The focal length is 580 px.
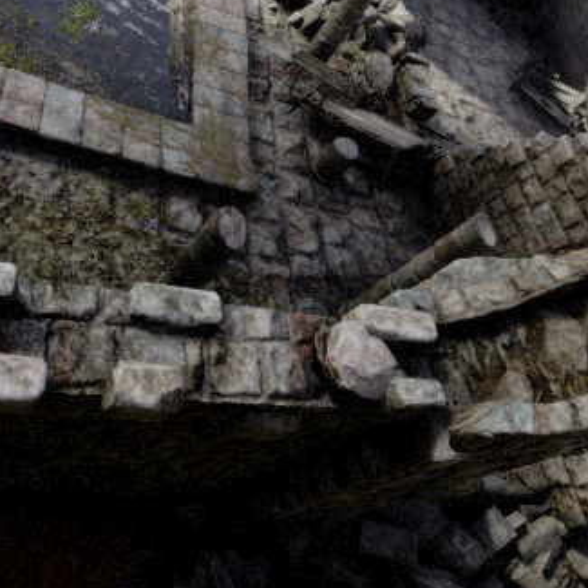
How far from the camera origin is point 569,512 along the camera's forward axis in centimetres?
975

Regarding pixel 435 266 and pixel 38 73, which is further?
pixel 38 73

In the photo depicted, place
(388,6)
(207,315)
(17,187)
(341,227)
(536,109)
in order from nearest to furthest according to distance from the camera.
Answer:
(207,315), (17,187), (341,227), (388,6), (536,109)

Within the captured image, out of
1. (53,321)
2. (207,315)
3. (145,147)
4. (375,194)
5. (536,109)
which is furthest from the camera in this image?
(536,109)

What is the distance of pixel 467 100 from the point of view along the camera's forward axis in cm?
1719

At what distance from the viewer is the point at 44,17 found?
10501 millimetres

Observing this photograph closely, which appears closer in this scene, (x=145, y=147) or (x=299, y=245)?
(x=145, y=147)

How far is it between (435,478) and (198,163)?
682 centimetres

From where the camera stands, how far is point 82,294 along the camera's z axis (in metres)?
3.68

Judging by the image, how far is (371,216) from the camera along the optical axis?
12577 mm

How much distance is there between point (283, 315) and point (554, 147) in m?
8.49

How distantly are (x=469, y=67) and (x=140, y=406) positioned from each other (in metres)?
18.2

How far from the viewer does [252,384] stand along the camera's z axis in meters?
4.01

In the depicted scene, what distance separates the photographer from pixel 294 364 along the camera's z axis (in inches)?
167

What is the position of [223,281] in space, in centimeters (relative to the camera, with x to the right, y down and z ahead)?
(-122, -25, 982)

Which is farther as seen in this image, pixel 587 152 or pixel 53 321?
pixel 587 152

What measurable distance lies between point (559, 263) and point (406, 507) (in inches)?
191

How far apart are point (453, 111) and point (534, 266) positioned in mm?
12696

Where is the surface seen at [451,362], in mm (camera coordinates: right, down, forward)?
(1275, 527, 5049)

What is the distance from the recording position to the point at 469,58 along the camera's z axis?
61.4 feet

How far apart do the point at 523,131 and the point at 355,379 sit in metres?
16.3

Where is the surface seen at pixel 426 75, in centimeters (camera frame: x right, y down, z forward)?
(355, -594, 1523)

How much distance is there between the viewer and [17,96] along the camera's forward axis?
8.78 meters
